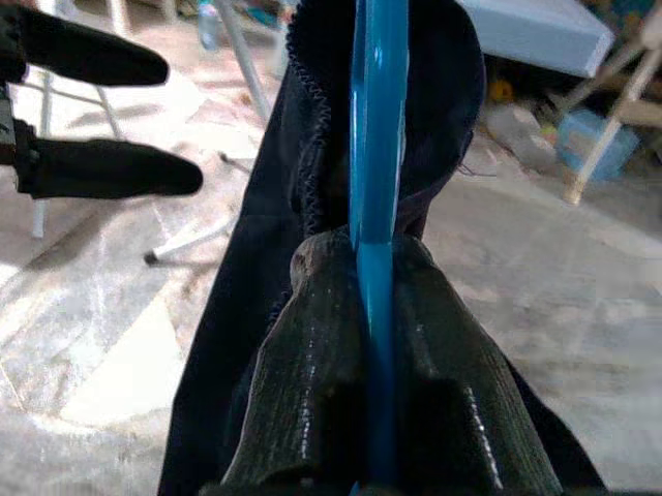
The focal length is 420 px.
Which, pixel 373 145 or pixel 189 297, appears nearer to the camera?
pixel 373 145

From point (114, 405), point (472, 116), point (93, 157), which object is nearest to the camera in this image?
point (472, 116)

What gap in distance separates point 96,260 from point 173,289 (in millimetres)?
213

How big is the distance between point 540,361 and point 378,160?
116.1cm

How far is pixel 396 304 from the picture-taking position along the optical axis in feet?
0.22

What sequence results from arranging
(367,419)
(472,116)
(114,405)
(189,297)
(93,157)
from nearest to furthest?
(367,419)
(472,116)
(93,157)
(114,405)
(189,297)

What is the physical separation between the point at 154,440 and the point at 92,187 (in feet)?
2.52

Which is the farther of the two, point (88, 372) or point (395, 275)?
point (88, 372)

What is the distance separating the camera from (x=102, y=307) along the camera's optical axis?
37.80 inches

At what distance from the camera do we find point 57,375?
840 millimetres

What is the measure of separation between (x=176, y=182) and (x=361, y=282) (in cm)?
14.7

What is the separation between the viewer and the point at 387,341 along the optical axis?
65mm

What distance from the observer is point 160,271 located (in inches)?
41.63

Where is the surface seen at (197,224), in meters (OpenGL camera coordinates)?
(-0.376, 0.053, -1.193)

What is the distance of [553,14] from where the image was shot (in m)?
0.51

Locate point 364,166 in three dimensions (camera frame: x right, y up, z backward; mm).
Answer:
(6, 13, -70)

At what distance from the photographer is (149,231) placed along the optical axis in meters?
1.15

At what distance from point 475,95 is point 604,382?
3.907 feet

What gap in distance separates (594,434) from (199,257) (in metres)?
1.03

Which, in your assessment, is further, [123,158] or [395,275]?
[123,158]

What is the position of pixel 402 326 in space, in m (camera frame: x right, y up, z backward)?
(0.011, -0.012, -0.063)

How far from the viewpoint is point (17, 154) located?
15.0cm

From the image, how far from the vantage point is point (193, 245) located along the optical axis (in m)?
1.07
